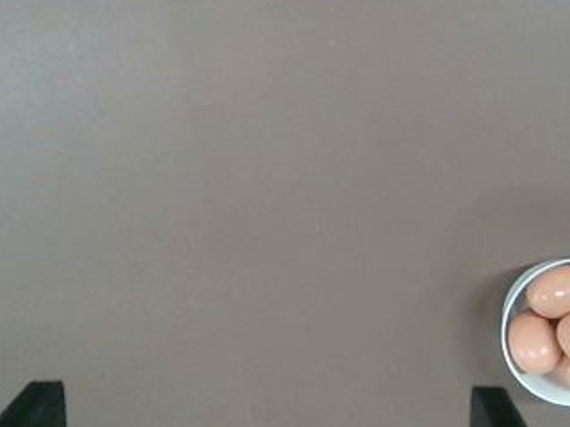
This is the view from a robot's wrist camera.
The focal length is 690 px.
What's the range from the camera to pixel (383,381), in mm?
592 mm

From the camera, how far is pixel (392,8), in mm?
538 mm

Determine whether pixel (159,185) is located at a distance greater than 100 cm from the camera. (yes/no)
no

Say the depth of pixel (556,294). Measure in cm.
52.0 cm

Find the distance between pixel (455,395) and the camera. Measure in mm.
590 mm

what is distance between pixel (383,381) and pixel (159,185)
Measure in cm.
25.0 cm

